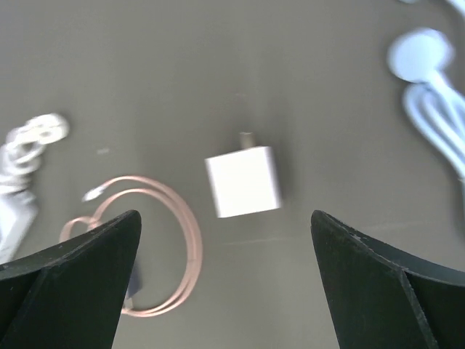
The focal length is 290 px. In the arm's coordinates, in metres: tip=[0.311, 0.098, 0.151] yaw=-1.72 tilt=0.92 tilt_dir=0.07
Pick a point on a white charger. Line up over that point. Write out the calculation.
White charger: at (243, 174)
Where the gripper would land: (258, 202)
Offset right in the image ≈ -0.014 m
Offset up in the image ≈ 0.024 m
Image right, in the arm's axes = (cos(yaw), sin(yaw)) = (cos(-1.72), sin(-1.72)) = (-0.149, -0.989)
Image up, in the arm's axes = (-sin(yaw), cos(yaw)) = (0.989, -0.149)
Move = offset right * image right + offset up * image up = -0.014 * (-0.149, -0.989) + 0.024 * (0.989, -0.149) = (0.026, 0.010) m
Target = tip + move = (0.311, 0.098) + (0.026, 0.010) = (0.337, 0.108) m
Length of the move = sqrt(0.026^2 + 0.010^2) = 0.028 m
Already lined up (within 0.02 m)? 0.028 >= 0.02, so no
